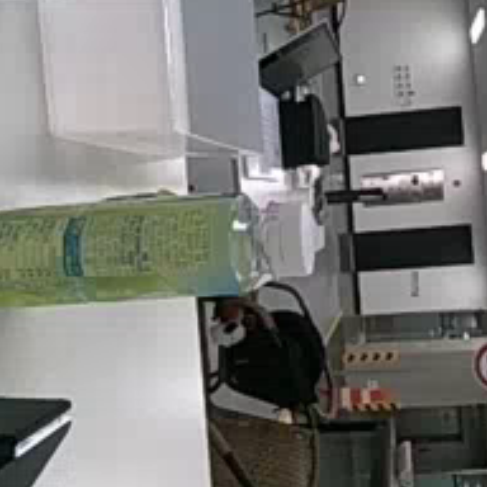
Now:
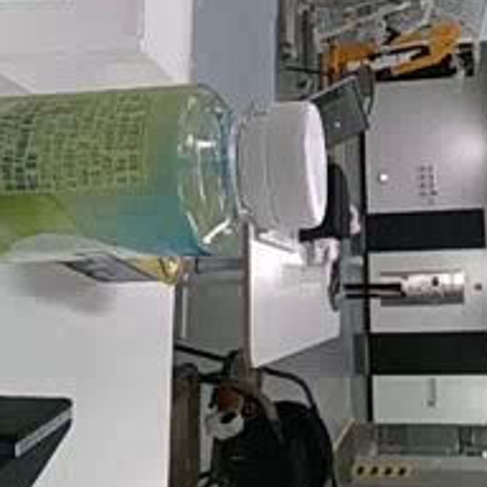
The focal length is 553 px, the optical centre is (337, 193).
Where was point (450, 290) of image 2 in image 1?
[429, 188]
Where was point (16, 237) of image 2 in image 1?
[137, 294]
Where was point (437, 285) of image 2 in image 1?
[417, 183]
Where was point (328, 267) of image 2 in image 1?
[311, 188]
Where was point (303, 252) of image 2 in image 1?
[287, 178]
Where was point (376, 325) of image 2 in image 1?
[359, 226]
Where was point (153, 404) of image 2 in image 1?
[188, 343]
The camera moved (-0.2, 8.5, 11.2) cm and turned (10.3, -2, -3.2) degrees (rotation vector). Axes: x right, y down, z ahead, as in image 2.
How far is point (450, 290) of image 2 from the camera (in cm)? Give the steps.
Same point in image 1: (429, 188)
Lens distortion: small
Without the rotation = (429, 188) rotated by (-10.3, 2, 3.2) degrees = (448, 294)
Shift in y = 294 - 290 = 4 px, too small to triangulate
Depth by eye ≈ 653.0 cm
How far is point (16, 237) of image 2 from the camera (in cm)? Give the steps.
Same point in image 1: (137, 294)
Lens distortion: small
Without the rotation = (137, 294) rotated by (-10.3, 2, 3.2) degrees = (141, 388)
Shift in y = 388 - 237 = 151 px
Pixels from centre = 388 - 193 = 195 px
Depth = (focal length × move down - pixels from centre × move ahead) / shift = (553 × 8.5 - 195 × 11.2) / 151 = (4700.5 - 2184) / 151 = 2516.5 / 151 = 16.7 cm
